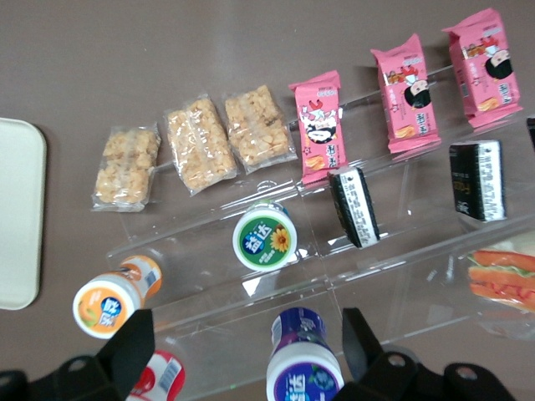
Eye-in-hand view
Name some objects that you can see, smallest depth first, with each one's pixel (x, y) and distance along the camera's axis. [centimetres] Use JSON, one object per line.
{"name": "packaged sandwich", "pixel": [503, 271], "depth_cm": 26.3}
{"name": "black snack package", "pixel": [476, 166], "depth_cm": 29.4}
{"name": "black snack package", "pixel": [353, 203], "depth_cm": 29.8}
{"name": "pink snack package", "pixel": [480, 55], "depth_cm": 35.3}
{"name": "pink snack package", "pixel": [402, 74], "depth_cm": 35.6}
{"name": "pink snack package", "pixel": [317, 100], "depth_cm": 36.1}
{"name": "white plastic tray", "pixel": [22, 146], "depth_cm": 43.8}
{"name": "clear plastic display rack", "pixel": [216, 314], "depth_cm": 45.8}

